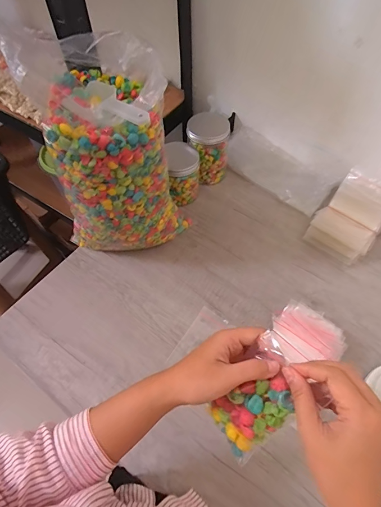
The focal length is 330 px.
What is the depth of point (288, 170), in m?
0.73
